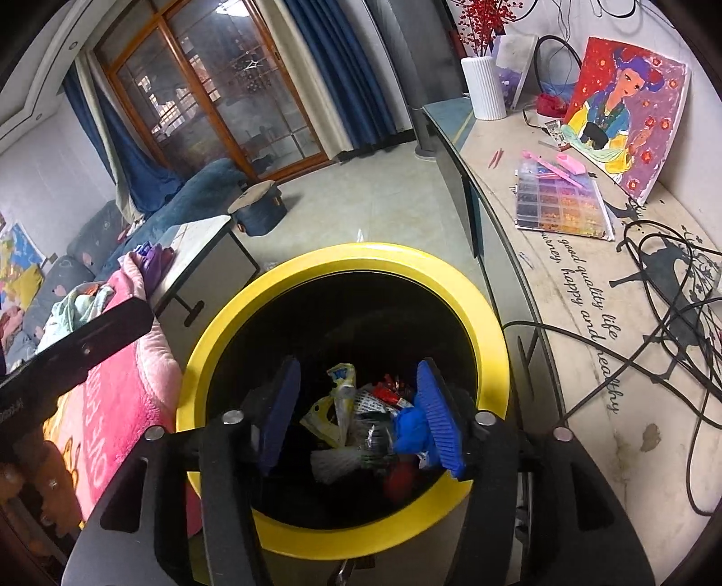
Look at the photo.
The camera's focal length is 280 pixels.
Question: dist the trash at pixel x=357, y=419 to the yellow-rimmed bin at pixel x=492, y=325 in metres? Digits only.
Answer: 0.2

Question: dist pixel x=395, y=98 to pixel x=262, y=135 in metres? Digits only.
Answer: 1.2

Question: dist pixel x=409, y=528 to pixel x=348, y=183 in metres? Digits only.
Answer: 1.8

